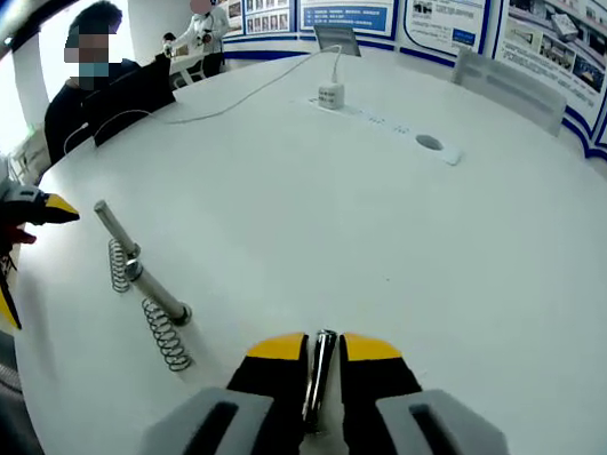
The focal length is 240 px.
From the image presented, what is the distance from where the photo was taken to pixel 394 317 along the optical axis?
5.24 inches

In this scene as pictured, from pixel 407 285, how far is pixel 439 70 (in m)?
2.02

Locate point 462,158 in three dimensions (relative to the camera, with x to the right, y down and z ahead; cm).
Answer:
(20.4, -9.0, 25.4)

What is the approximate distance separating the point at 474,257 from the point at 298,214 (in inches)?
5.86

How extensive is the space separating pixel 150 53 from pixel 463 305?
468.6 cm

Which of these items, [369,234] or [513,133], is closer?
[369,234]

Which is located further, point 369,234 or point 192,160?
point 192,160

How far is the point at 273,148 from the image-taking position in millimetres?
269

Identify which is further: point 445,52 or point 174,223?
point 445,52

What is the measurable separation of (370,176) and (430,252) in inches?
3.86

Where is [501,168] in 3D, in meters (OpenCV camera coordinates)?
(0.269, -0.080, 0.242)

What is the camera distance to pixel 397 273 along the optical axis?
154mm

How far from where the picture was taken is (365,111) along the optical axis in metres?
0.34

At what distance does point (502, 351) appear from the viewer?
0.10 m

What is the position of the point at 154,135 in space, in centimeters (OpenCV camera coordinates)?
(-26.1, -15.5, 33.8)

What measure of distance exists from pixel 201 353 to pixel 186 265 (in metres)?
0.07

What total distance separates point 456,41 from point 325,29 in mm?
999

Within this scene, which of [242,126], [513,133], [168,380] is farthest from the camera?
[513,133]

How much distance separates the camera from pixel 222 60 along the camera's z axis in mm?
1909

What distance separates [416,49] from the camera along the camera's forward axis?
1386mm

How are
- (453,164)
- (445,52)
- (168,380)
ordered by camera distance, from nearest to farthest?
(168,380) → (453,164) → (445,52)

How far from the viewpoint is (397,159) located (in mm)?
247

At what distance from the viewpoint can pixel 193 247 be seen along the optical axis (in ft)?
0.58
